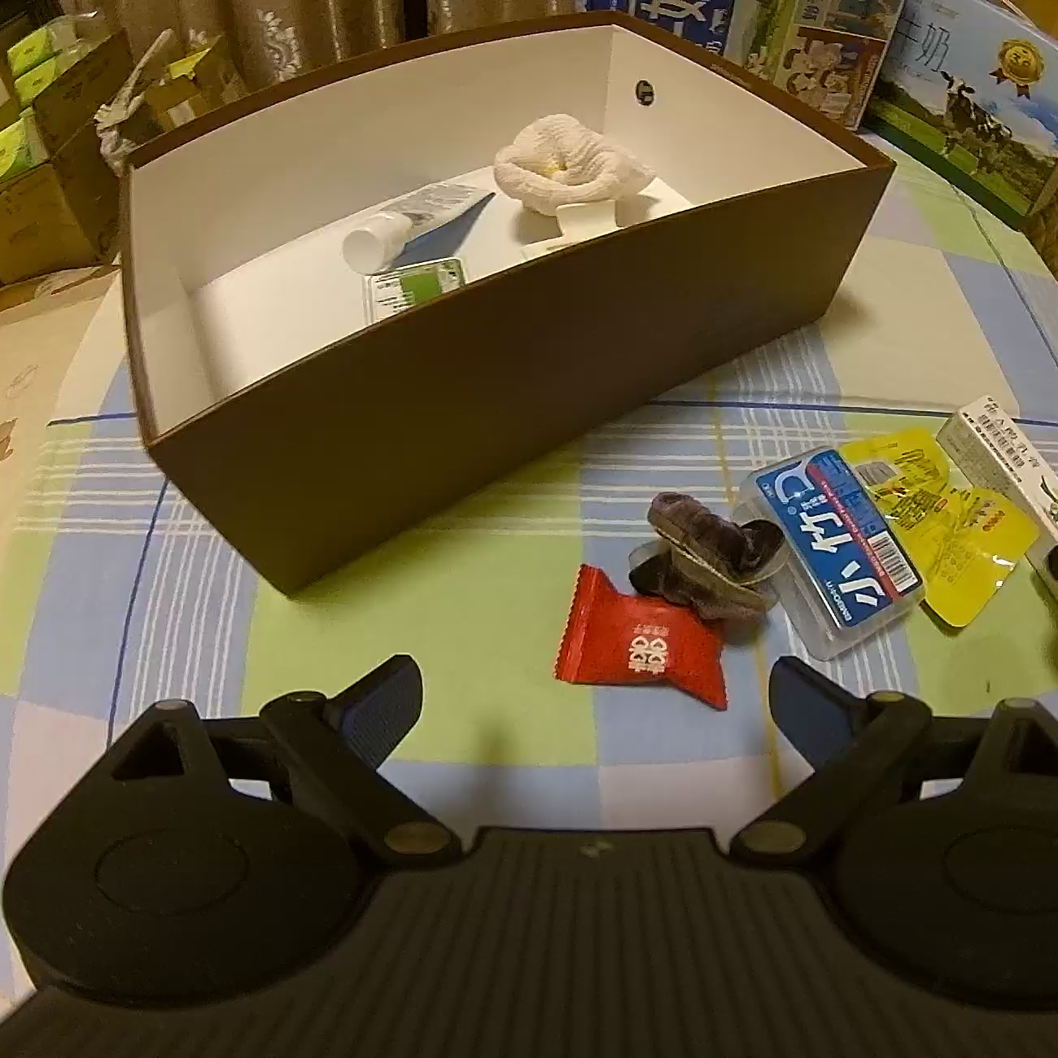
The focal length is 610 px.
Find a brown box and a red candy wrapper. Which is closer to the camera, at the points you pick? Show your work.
Brown box: pixel (310, 431), depth ~ 17.1 cm
Red candy wrapper: pixel (618, 637), depth ~ 22.5 cm
Compare the depths: 17.1 < 22.5
Closer: brown box
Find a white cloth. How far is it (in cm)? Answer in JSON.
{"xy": [554, 163], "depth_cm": 31.3}
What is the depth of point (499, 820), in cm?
20.3
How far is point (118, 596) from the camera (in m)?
0.225
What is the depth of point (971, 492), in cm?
27.3
